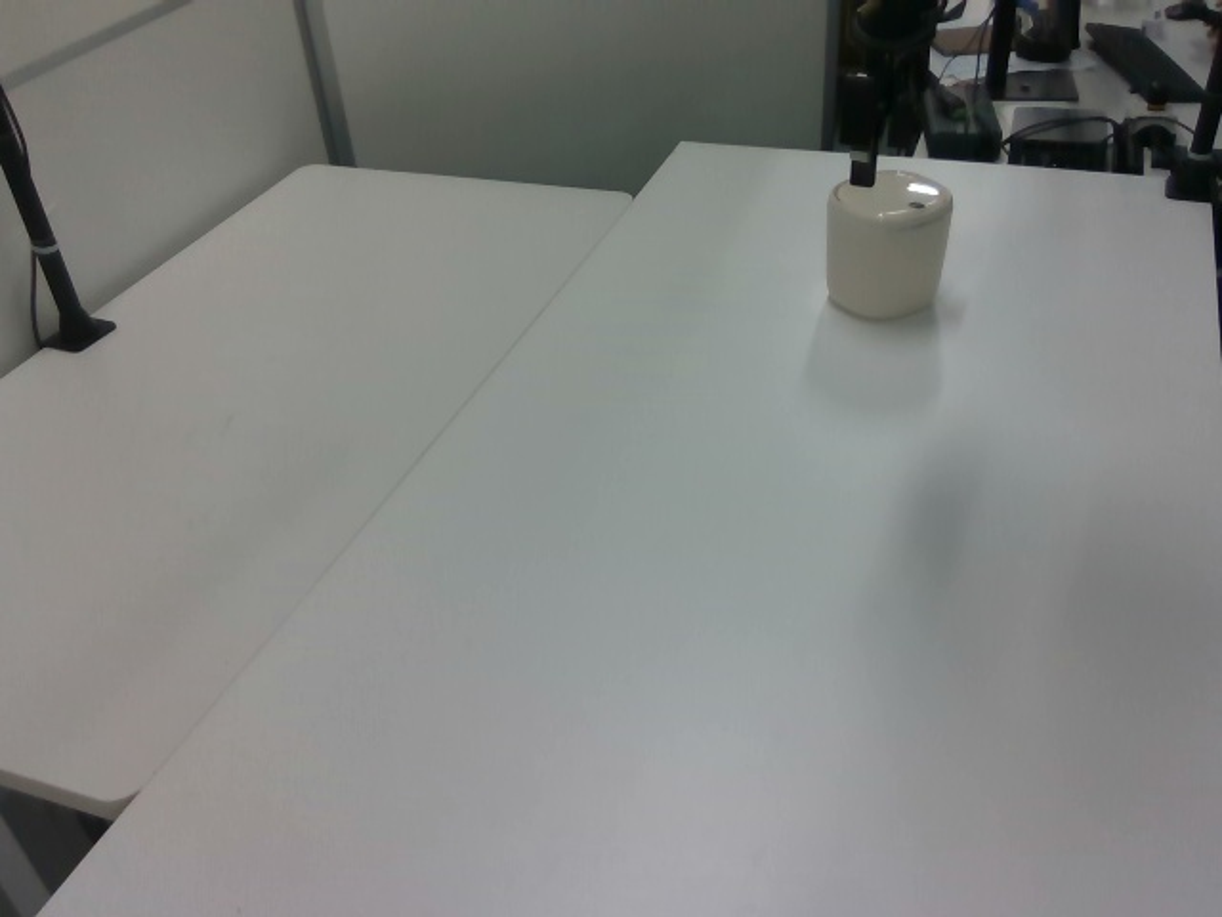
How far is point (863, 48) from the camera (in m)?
0.98
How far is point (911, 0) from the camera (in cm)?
94.4
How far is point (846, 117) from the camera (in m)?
0.98
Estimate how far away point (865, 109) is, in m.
0.97
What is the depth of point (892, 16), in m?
0.95
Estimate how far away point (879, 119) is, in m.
1.00
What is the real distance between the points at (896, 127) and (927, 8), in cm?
14.4
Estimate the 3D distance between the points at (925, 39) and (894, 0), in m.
0.05
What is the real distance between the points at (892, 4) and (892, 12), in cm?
0.6
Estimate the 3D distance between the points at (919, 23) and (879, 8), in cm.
3.5
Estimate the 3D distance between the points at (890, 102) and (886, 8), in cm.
7.9
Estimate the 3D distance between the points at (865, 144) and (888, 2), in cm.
11.2
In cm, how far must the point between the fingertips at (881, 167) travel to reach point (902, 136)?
4.5
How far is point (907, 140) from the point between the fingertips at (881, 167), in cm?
4.5
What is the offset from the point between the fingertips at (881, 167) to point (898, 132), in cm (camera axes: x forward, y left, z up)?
1.9, -2.0, 3.7
